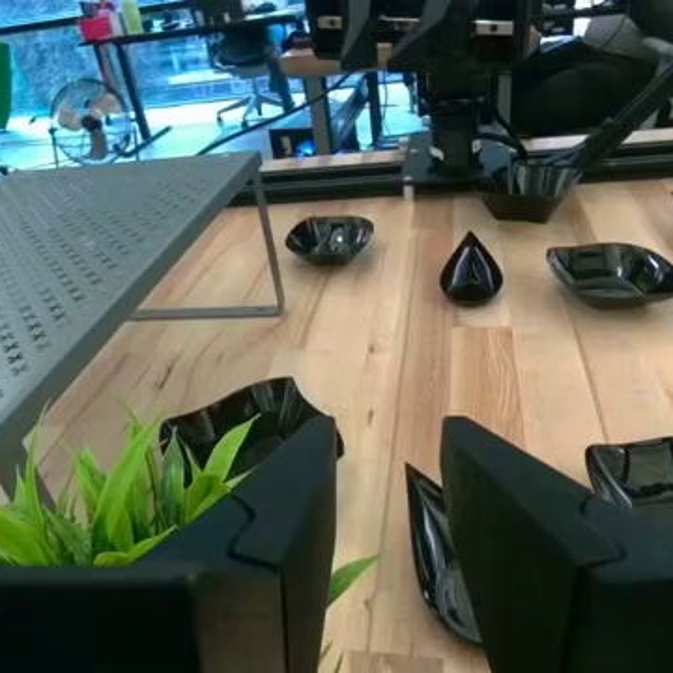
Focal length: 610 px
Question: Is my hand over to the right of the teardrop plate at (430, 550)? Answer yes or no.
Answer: no

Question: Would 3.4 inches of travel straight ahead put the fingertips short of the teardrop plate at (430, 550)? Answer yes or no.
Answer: yes

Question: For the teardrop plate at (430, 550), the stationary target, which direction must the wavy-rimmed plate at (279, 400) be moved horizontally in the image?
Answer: right

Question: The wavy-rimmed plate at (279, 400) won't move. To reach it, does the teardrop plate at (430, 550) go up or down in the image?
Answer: up

